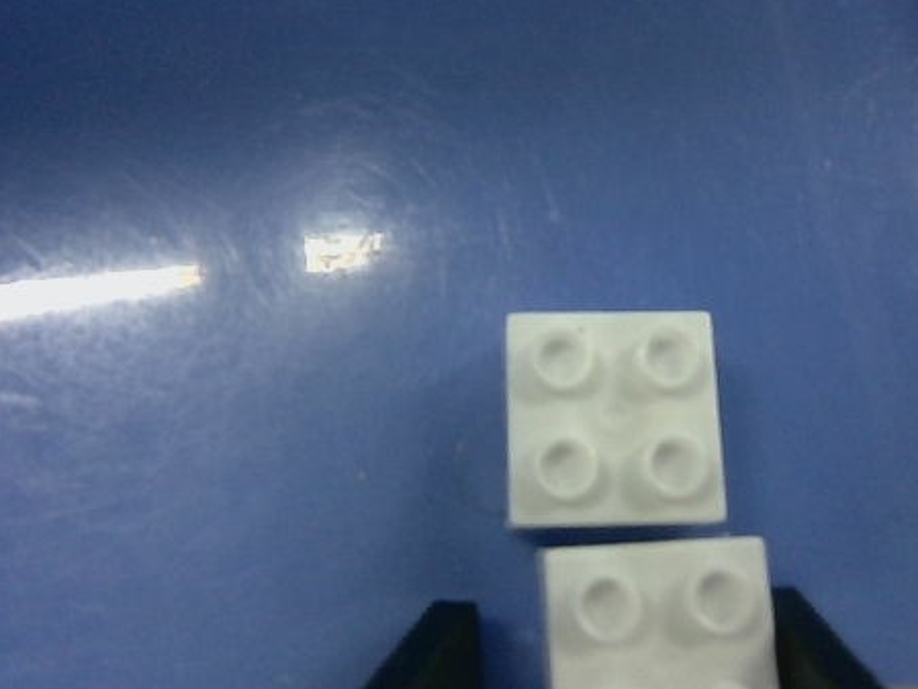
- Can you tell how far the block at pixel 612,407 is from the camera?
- Around 14.2 cm.
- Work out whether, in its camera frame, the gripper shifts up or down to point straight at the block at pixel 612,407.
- Up.
